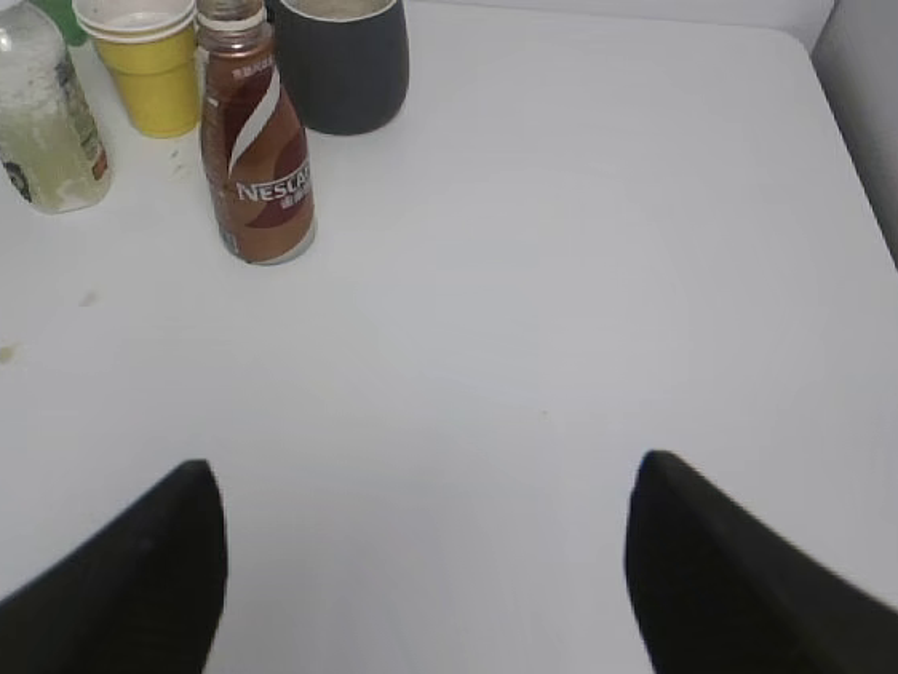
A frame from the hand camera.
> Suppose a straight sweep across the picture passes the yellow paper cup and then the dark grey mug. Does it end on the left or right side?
Right
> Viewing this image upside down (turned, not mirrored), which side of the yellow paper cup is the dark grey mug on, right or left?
Left
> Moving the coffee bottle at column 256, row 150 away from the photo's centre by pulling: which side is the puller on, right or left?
Left
